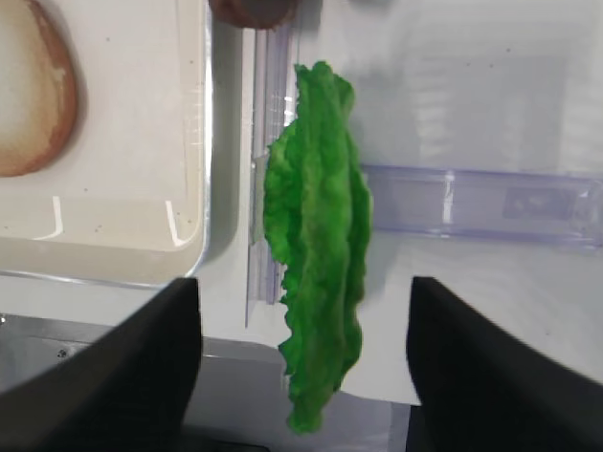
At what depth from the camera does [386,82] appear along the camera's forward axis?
217mm

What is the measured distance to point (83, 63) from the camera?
0.755ft

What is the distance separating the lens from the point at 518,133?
215 millimetres

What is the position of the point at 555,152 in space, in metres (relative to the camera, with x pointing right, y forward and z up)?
(0.117, 0.216, 0.034)

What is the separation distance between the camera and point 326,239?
0.137 metres

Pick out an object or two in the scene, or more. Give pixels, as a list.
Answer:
- clear rack [484, 204]

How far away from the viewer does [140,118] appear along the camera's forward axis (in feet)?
0.768

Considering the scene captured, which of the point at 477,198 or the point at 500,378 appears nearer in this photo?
the point at 500,378

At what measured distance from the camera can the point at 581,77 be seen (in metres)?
0.207

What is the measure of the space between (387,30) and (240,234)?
122 millimetres

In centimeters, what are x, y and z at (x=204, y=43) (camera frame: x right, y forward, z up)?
(-4.6, 22.2, 8.7)

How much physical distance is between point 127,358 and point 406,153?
0.173 meters

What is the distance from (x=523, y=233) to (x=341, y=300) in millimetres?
129

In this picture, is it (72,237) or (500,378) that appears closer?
(500,378)

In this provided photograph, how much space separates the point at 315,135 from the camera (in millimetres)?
145

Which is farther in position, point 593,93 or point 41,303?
point 41,303

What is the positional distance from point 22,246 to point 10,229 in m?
0.014

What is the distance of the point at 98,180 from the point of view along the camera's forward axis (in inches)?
9.61
